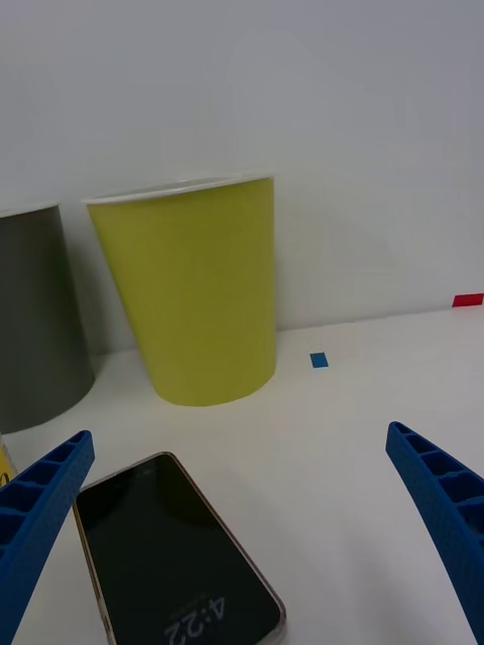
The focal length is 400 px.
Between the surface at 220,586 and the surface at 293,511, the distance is 4 in.
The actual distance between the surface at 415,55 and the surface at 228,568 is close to 22 in.
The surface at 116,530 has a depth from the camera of 10 in.
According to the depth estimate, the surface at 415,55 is 18 in from the camera.
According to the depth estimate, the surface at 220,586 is 8 in from the camera.
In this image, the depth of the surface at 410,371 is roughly 17 in.
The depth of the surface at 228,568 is 9 in.
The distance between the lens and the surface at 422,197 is 21 in.
